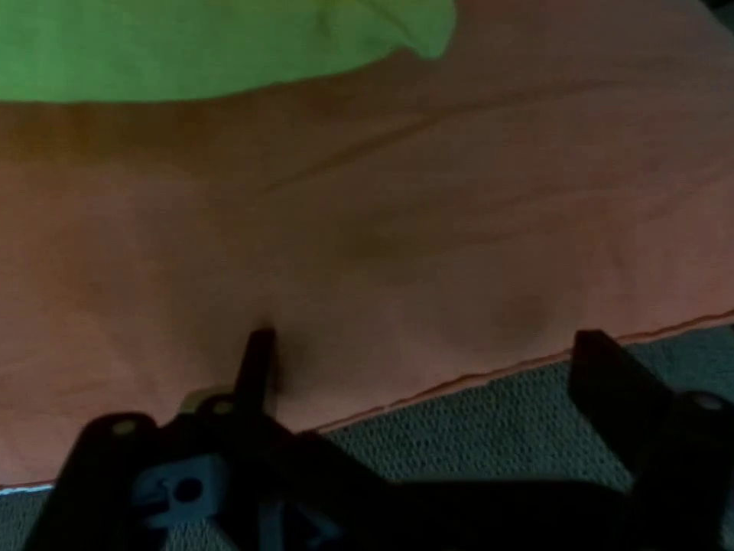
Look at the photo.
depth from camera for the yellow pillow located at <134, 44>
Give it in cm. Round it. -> 10
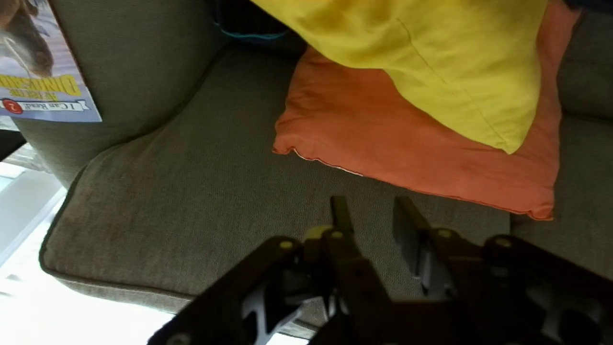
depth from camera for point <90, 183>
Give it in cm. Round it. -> 55
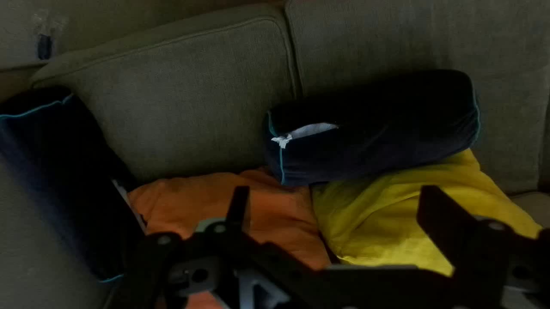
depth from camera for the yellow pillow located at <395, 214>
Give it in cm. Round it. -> 56
